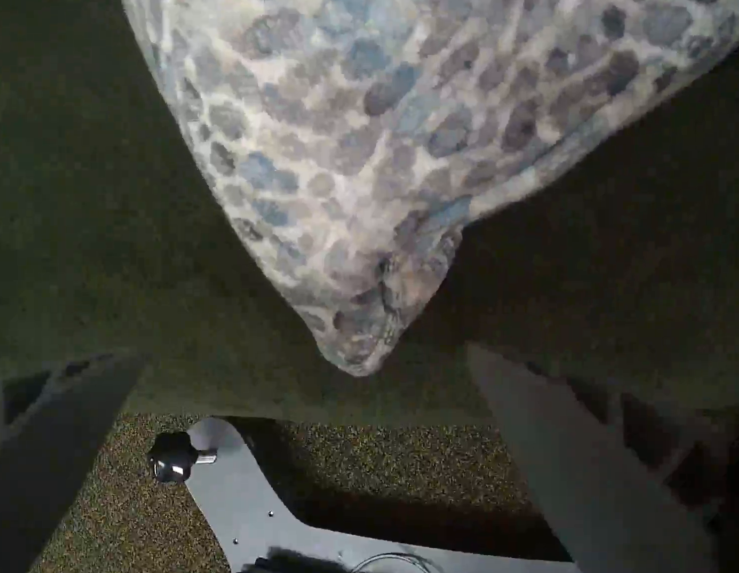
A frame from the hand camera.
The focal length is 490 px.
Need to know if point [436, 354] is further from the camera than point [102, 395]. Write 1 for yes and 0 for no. 1
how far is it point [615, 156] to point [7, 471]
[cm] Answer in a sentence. The direct distance between point [615, 156] and point [7, 471] works out to 21.3 centimetres.
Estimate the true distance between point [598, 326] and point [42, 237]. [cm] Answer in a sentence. The real-world distance between point [598, 326] and point [42, 237] is approximately 27.9 centimetres.
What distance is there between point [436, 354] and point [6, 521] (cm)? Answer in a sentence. distance from point [436, 354] to point [6, 521] is roughly 17.5 centimetres
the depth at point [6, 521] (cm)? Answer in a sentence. From where the picture was taken, point [6, 521] is about 6.5 centimetres away.
